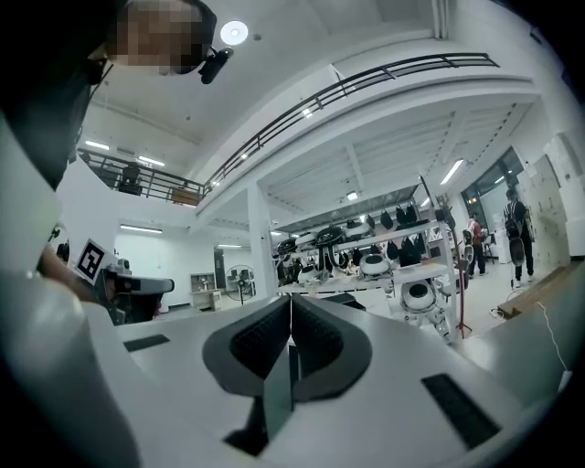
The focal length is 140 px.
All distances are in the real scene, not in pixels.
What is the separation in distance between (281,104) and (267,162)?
8.310 ft

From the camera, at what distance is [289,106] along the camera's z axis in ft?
10.008

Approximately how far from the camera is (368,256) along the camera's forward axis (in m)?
1.360

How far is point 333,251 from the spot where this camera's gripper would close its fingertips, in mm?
1298

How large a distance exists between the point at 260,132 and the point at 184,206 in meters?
2.939

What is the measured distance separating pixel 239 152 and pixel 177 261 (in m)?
3.889

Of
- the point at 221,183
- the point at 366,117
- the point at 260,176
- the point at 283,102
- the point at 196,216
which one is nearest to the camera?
the point at 366,117

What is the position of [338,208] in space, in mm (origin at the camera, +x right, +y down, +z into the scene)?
(487, -234, 1453)

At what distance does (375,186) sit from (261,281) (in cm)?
326.7

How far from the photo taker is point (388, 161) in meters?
2.213

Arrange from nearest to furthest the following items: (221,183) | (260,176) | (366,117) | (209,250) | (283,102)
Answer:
(366,117)
(260,176)
(221,183)
(283,102)
(209,250)

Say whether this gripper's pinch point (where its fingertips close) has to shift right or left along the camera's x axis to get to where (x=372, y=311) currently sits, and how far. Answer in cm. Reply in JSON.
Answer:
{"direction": "right", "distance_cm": 41.0}

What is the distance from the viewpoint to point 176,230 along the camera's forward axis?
12.833 feet

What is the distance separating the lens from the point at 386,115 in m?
1.065

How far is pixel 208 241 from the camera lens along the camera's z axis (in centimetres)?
474.3

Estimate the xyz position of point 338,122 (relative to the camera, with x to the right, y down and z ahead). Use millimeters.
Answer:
(537, -1297, 1368)

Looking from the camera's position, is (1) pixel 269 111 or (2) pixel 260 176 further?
(1) pixel 269 111

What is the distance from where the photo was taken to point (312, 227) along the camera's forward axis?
2174 mm

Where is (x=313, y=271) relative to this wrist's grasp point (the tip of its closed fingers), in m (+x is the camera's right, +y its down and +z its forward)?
(0.251, 0.435, 1.513)

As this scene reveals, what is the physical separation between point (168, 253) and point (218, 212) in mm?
2623

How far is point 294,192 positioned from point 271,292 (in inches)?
86.67

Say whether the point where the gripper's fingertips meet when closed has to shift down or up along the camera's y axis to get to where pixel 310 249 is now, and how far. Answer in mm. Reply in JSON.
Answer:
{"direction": "down", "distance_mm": 167}

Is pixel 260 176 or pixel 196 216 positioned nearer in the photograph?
pixel 260 176

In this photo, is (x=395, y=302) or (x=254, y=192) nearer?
(x=395, y=302)

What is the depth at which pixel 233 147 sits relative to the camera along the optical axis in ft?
13.466

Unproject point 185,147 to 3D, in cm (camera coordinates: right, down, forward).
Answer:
(-367.4, -280.7, 356.3)

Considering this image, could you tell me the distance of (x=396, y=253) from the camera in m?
1.515
